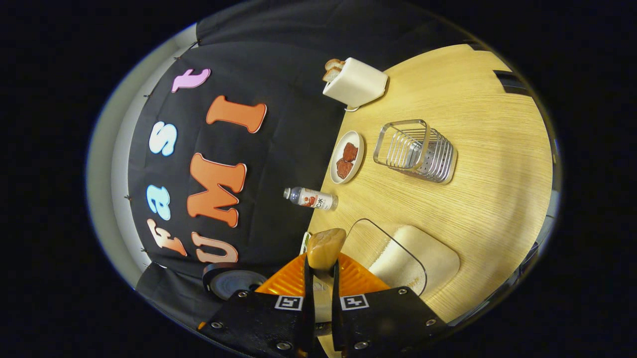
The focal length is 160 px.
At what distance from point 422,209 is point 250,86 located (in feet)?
2.883

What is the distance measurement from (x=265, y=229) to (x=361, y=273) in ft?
2.637

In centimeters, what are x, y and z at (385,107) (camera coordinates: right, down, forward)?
(20.0, -26.0, 40.2)

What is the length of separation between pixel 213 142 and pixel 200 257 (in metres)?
0.834

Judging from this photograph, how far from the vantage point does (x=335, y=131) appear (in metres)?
0.779

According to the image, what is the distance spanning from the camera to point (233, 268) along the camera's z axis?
1.056 feet

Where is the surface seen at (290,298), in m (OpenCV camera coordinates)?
(-0.016, 0.070, 0.064)

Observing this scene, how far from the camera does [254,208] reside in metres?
0.760

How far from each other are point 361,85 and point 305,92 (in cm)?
41.6

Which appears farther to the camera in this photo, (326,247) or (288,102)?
(288,102)

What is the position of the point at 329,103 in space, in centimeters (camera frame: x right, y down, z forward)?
(4.9, -46.6, 73.3)

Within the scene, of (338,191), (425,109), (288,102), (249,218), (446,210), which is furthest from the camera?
(249,218)

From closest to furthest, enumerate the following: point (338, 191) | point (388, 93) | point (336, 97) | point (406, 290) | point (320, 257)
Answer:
point (406, 290)
point (320, 257)
point (388, 93)
point (336, 97)
point (338, 191)

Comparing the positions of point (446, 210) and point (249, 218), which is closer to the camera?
point (446, 210)

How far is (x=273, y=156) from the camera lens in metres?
0.731

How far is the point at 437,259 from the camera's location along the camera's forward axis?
0.539 feet

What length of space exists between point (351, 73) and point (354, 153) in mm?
301

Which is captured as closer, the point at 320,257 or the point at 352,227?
the point at 320,257

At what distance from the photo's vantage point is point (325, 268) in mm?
108

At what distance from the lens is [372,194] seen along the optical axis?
1.335 ft

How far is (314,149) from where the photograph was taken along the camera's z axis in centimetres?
77.4

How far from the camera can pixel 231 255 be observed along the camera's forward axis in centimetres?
78.8

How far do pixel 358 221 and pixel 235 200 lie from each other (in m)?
0.609
